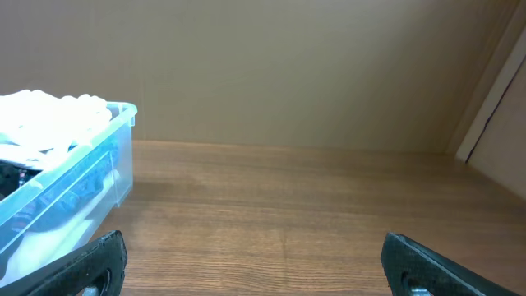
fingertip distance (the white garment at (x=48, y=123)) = 34.7cm
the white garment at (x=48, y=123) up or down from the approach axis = down
